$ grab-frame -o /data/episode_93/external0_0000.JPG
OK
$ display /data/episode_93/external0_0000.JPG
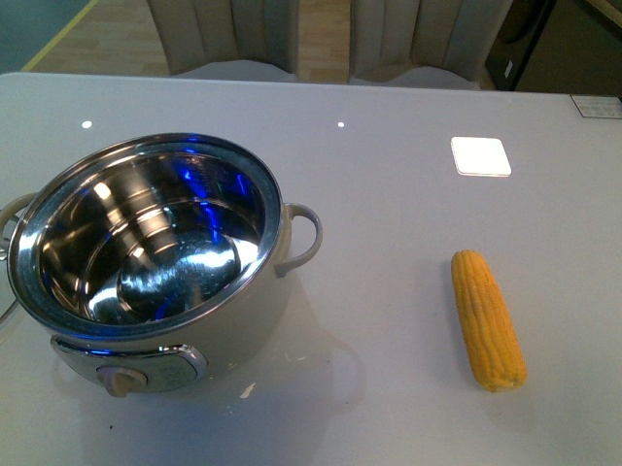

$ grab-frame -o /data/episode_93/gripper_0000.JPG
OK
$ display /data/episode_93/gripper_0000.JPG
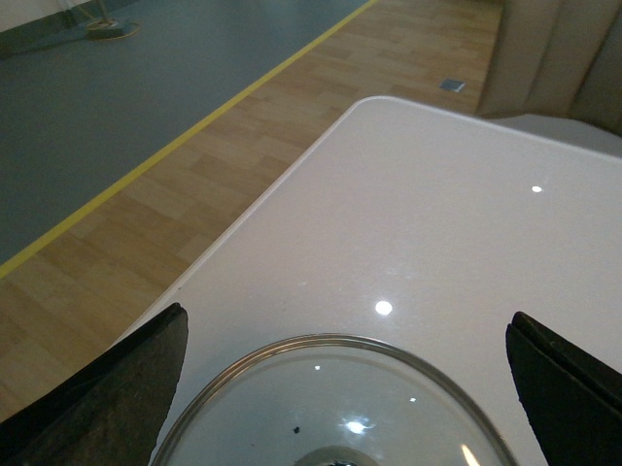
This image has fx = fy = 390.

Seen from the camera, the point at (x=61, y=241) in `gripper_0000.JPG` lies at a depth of 138.2 centimetres.
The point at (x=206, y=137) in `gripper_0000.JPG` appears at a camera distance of 184.7 centimetres.
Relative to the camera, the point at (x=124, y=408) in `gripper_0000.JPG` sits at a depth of 7.2 centimetres.
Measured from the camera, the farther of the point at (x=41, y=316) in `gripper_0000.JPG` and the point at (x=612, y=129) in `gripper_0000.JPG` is the point at (x=41, y=316) in `gripper_0000.JPG`.
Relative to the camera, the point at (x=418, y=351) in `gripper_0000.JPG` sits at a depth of 30.4 centimetres.
